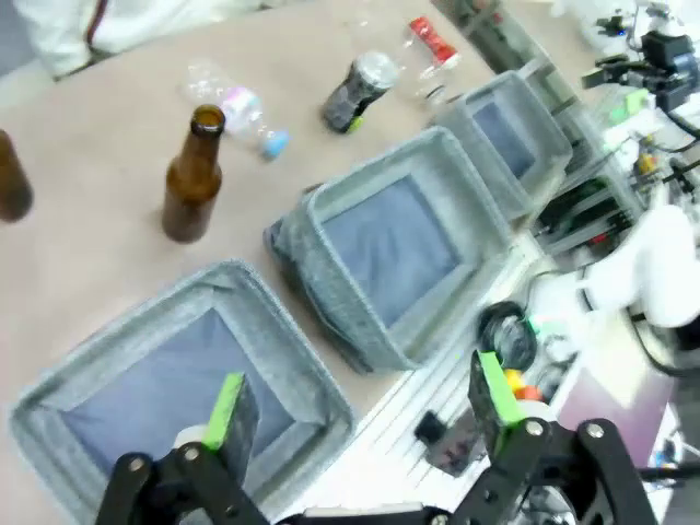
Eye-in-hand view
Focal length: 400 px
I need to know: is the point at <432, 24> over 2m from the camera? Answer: No
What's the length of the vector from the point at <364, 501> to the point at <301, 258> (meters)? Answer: Around 0.422m
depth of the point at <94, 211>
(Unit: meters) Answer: Around 0.381m
